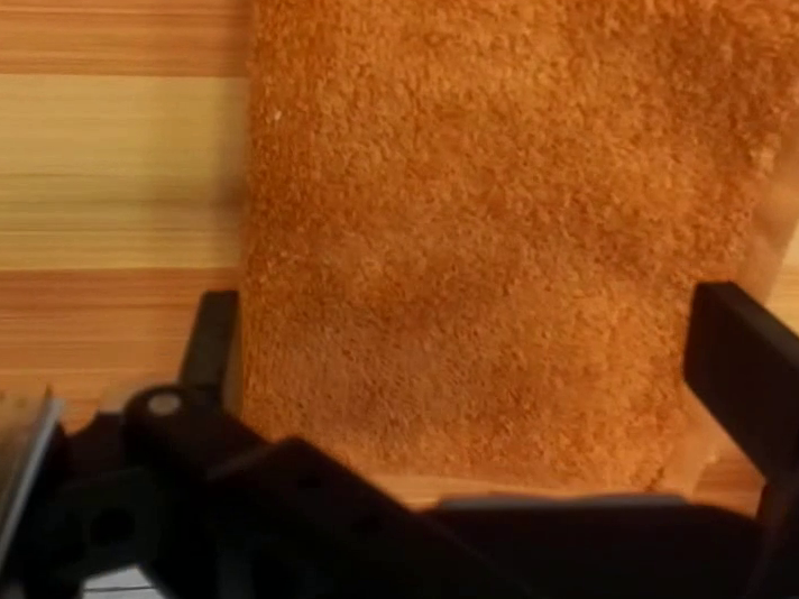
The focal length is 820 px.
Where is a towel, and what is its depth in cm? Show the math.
Location: (524, 159)
Edge pixels: (242, 199), (793, 232)
Apparent size = sqrt((793 - 242)^2 + (232 - 199)^2) = 552 px
True size ≈ 15.6 cm
Depth = focal length * true size / apparent size = 820 * 15.6 / 552 = 23.2 cm
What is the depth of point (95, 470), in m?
0.11
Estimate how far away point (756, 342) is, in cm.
14.0
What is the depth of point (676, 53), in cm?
22.1
